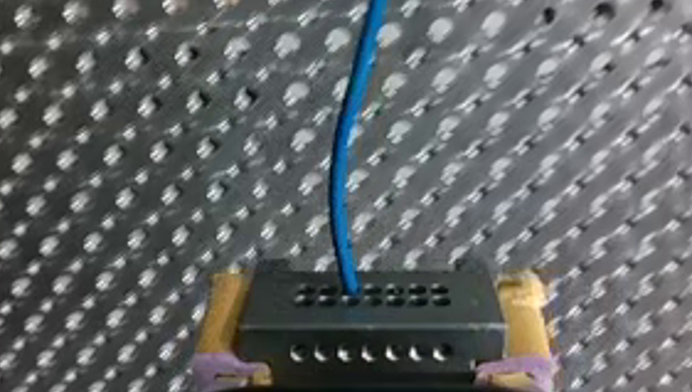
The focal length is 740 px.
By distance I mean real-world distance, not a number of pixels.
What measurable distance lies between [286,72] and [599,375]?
0.649ft

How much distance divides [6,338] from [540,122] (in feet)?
0.873

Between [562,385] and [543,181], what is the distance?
104 millimetres

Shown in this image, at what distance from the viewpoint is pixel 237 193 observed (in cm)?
31.7

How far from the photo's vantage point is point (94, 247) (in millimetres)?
334

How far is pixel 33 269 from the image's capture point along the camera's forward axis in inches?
13.48

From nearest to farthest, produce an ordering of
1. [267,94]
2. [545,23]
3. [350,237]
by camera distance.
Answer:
1. [545,23]
2. [267,94]
3. [350,237]

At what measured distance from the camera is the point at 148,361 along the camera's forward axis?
1.174 ft

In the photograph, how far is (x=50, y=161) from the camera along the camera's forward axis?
1.044ft

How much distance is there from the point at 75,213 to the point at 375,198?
13.2cm

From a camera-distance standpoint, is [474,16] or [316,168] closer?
[474,16]

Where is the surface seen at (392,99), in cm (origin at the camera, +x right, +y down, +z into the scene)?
(1.9, -3.8, 29.5)

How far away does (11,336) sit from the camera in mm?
357

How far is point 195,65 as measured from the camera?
0.971 feet

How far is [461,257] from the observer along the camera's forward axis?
1.057 ft

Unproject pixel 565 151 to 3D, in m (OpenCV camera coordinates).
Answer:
(0.089, -0.018, 0.298)

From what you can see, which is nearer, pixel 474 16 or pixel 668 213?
pixel 474 16
